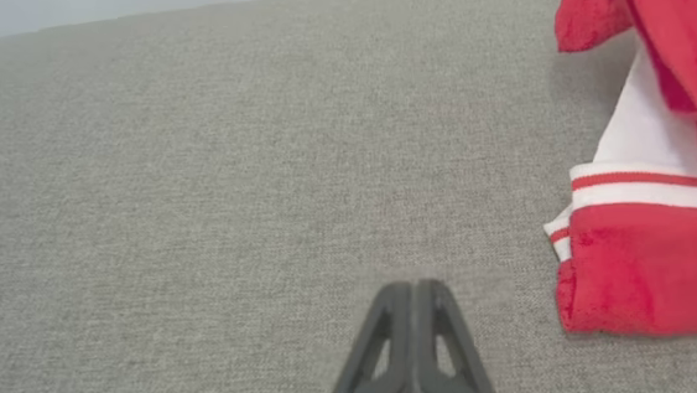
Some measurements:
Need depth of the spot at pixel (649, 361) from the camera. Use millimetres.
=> 142 millimetres or so.
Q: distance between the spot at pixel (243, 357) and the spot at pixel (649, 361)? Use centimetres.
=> It's about 10.7 centimetres.
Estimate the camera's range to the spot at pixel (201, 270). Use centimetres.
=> Depth: 19.5 centimetres.
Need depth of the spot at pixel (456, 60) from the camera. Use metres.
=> That's 0.271 metres.
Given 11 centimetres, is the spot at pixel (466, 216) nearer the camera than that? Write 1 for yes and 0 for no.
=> 0
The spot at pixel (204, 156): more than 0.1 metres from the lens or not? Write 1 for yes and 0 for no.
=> 1
